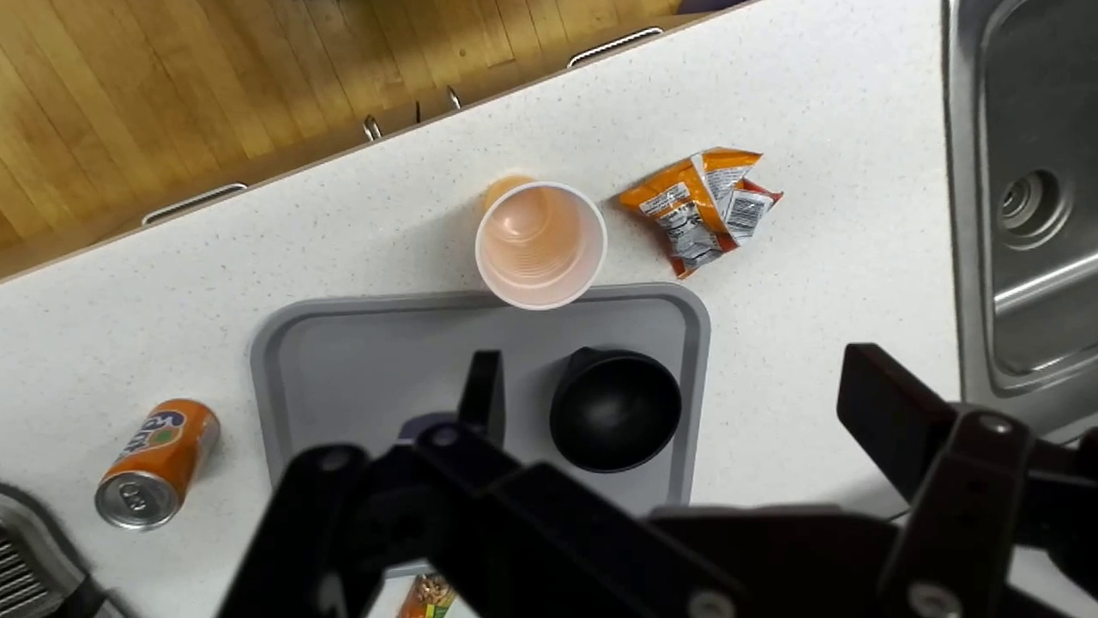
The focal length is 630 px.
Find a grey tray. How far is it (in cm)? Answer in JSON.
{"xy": [360, 359], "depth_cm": 55.8}
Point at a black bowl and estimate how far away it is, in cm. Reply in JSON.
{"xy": [615, 410], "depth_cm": 60.7}
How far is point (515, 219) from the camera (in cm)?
54.0
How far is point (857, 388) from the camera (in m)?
0.154
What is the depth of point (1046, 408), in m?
0.748
